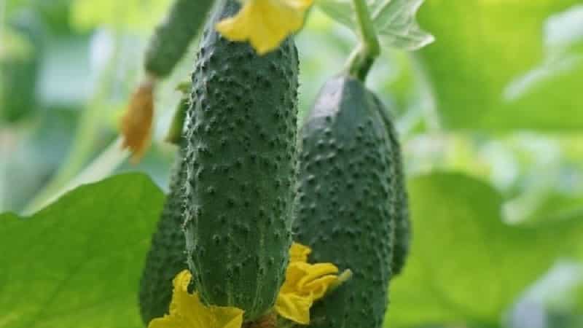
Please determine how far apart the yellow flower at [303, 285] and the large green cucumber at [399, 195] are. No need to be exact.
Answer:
About 9 cm
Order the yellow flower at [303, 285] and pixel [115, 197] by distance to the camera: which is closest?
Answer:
The yellow flower at [303, 285]
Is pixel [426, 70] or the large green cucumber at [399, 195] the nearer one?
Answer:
The large green cucumber at [399, 195]
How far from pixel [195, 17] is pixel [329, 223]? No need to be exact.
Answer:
About 11 cm
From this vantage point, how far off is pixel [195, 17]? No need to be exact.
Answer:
About 62 cm
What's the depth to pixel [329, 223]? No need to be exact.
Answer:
About 55 cm
